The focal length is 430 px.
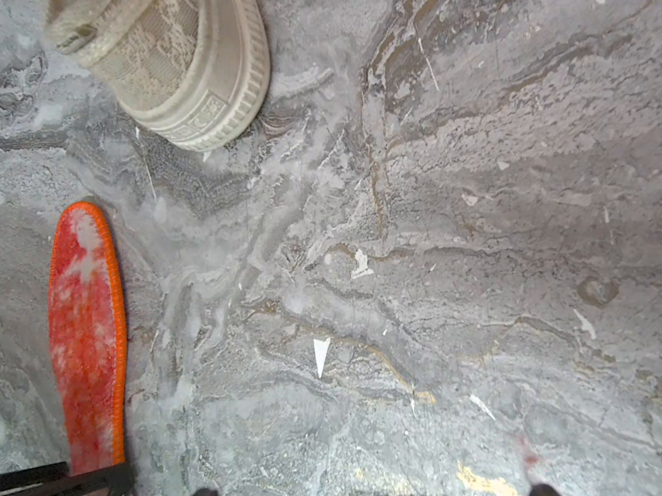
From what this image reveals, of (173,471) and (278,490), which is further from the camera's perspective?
(173,471)

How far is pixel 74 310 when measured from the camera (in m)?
0.306

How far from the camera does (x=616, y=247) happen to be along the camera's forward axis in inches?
6.26

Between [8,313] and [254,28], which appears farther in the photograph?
[8,313]

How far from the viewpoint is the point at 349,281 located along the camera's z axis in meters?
0.217

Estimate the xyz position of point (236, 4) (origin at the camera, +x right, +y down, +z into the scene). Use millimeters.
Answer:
(-48, -118, 235)

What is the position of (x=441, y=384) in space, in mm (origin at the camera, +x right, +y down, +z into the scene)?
(52, 60, 191)

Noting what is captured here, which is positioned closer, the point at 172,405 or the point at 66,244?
the point at 172,405

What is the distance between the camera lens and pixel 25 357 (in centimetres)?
35.0

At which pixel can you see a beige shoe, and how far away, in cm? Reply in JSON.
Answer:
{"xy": [161, 14], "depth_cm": 20.1}

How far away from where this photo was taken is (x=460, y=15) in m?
0.195

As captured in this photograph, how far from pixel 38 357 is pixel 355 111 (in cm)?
29.8

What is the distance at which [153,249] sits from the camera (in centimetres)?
28.7

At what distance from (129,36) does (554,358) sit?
220 mm

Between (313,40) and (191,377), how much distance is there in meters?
0.195

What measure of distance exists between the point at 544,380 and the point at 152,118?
217 mm

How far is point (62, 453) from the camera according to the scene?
0.324m

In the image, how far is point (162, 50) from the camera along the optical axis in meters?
0.204
